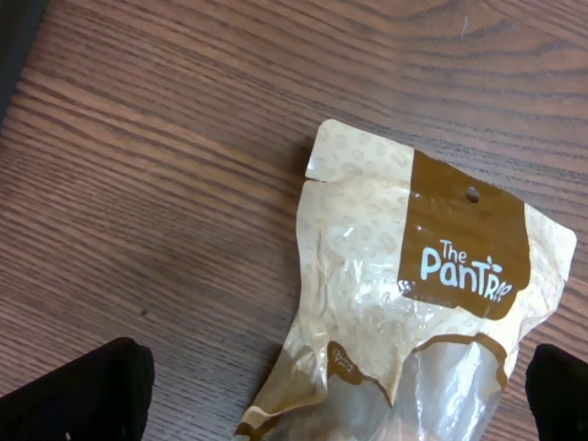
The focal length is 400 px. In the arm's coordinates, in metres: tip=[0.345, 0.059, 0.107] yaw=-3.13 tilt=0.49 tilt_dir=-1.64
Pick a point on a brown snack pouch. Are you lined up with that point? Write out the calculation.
Brown snack pouch: at (436, 259)
Spot straight below the gripper: (325, 310)
Offset right in the image ≈ 0.043 m
Offset up in the image ≈ 0.022 m
Image right, in the arm's axes = (cos(yaw), sin(yaw)) = (cos(-3.13), sin(-3.13)) = (-1.000, -0.012)
Image up, in the arm's axes = (-sin(yaw), cos(yaw)) = (0.012, -1.000)
Move = offset right * image right + offset up * image up = 0.043 * (-1.000, -0.012) + 0.022 * (0.012, -1.000) = (-0.043, -0.023) m
Target = tip + move = (0.345, 0.059) + (-0.043, -0.023) = (0.302, 0.036) m
Length of the move = sqrt((-0.043)^2 + (-0.023)^2) = 0.049 m
Lined up (within 0.02 m)? 0.049 >= 0.02, so no
